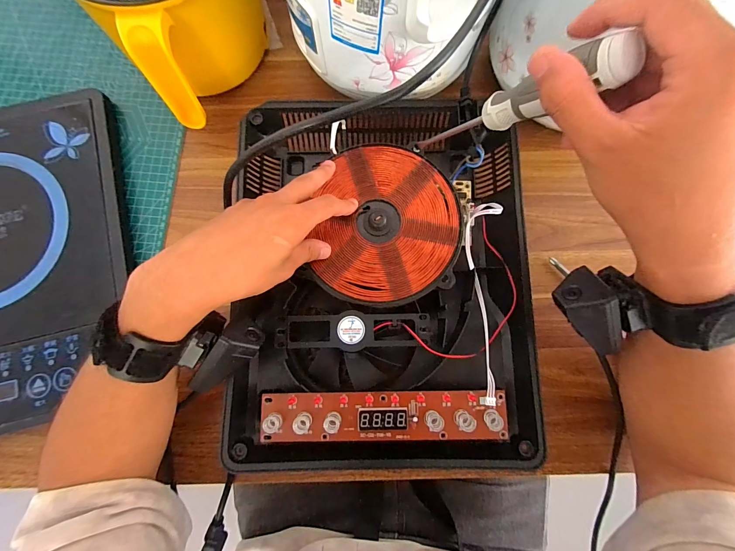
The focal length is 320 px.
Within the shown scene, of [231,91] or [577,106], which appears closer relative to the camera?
[577,106]

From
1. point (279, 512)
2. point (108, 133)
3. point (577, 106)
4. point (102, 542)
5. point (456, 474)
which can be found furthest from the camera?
point (279, 512)

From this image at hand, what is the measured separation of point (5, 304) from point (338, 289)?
13.80 inches

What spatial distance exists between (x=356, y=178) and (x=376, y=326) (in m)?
0.14

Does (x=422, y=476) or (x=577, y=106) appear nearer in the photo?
(x=577, y=106)

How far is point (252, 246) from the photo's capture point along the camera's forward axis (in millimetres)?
215

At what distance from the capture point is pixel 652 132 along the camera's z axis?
0.14 m

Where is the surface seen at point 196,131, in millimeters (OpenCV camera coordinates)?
(-197, -166, 373)

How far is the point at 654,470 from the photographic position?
25.8 centimetres

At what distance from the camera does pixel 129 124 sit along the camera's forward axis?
0.37m

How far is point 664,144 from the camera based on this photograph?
142 mm

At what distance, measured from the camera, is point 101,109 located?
1.188 feet

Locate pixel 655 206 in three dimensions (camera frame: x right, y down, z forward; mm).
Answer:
(140, -33, 157)

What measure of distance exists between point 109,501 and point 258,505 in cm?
27.3

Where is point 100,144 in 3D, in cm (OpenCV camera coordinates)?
(-29.5, -14.4, 35.7)

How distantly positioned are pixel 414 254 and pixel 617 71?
18.5 cm

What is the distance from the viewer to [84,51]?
1.282 ft

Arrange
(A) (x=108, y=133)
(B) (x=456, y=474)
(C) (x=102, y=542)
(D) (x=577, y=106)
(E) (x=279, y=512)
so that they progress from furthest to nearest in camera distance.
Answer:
(E) (x=279, y=512) → (A) (x=108, y=133) → (B) (x=456, y=474) → (C) (x=102, y=542) → (D) (x=577, y=106)

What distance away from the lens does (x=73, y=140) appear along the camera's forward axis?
1.163 feet

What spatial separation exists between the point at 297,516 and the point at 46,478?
1.031 feet

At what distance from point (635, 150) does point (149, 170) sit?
0.43 m

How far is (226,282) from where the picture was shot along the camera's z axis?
0.20 m

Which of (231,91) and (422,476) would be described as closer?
(422,476)
